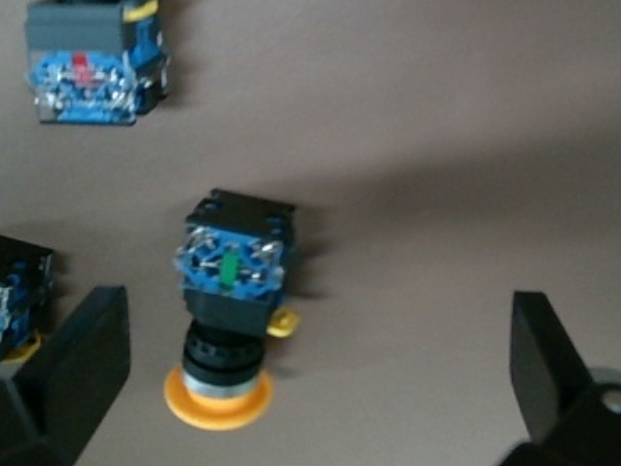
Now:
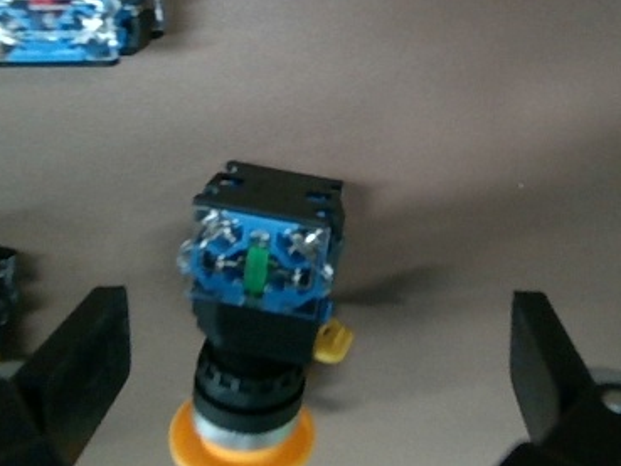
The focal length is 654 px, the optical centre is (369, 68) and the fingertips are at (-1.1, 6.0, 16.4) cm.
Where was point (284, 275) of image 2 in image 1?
[248, 273]
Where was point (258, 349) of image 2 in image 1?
[229, 325]
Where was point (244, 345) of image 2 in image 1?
[220, 323]
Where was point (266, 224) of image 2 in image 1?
[236, 237]
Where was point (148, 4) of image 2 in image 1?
[157, 77]
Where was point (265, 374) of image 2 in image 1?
[234, 343]
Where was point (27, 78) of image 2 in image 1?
[71, 130]
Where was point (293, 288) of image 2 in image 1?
[254, 283]
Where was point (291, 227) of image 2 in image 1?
[254, 240]
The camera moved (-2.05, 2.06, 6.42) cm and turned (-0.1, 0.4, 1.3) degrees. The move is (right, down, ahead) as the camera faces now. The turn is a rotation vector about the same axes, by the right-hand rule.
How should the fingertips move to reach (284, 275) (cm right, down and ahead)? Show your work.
Match in image 1: (248, 273)
Lens distortion: small
Corrected for the turn = (248, 273) rotated by (0.1, -0.4, -1.3) degrees = (248, 275)
Disparity in x = 248 - 284 = -36 px
Pixels from centre = 248 - 369 = -121 px
Depth = (focal length * move right - pixels from centre * move ahead) / disparity = (654 * (-2.05) - (-121) * 6.42) / (-36) = (-1340.7 - (-776.82)) / (-36) = -563.88 / (-36) = 15.7 cm
Right of the camera = (x - centre x) * depth / focal length = (284 - 369) * 15.7 / 654 = -2.0 cm
Down from the camera = (y - centre y) * depth / focal length = (275 - 68) * 15.7 / 654 = 5.0 cm
From the fingertips = (right, down, depth) - fingertips = (-2.0, 5.0, 15.7) - (-1.1, 6.0, 16.4) = (-0.9, -1.0, -0.7) cm
Between the fingers? maybe
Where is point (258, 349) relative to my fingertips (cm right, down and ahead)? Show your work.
Match in image 1: (229, 325)
Lens distortion: small
Corrected for the turn = (229, 325) rotated by (0.1, -0.4, -1.3) degrees = (230, 327)
Disparity in x = 230 - 258 = -28 px
Pixels from centre = 230 - 369 = -139 px
Depth = (focal length * move right - pixels from centre * move ahead) / disparity = (654 * (-2.05) - (-139) * 6.42) / (-28) = (-1340.7 - (-892.38)) / (-28) = -448.32 / (-28) = 16.0 cm
Right of the camera = (x - centre x) * depth / focal length = (258 - 369) * 16.0 / 654 = -2.7 cm
Down from the camera = (y - centre y) * depth / focal length = (349 - 68) * 16.0 / 654 = 6.9 cm
From the fingertips = (right, down, depth) - fingertips = (-2.7, 6.9, 16.0) - (-1.1, 6.0, 16.4) = (-1.6, 0.9, -0.4) cm
Between the fingers? yes
